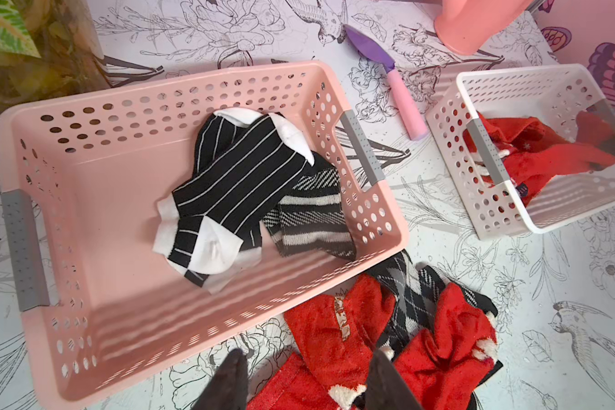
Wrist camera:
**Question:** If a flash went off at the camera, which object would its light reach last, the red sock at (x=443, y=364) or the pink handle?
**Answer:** The pink handle.

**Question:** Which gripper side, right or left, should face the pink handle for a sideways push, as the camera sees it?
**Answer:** Right.

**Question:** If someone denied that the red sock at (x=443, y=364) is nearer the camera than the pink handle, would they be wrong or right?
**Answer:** Wrong.

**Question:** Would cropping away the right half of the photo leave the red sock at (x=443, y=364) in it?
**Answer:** No.

